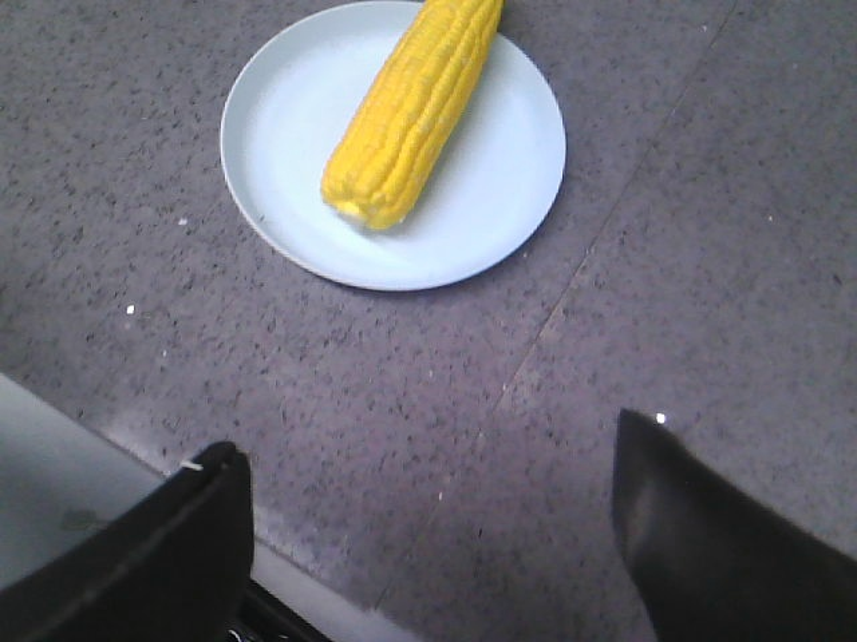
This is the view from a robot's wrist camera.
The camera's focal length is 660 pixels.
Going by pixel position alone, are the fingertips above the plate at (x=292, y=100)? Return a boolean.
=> false
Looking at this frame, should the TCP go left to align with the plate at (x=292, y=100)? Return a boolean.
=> true
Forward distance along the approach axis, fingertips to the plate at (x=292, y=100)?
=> 29.7 cm
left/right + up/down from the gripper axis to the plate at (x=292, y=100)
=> left by 8.1 cm and up by 4.8 cm
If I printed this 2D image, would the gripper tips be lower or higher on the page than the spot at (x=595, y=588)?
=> higher
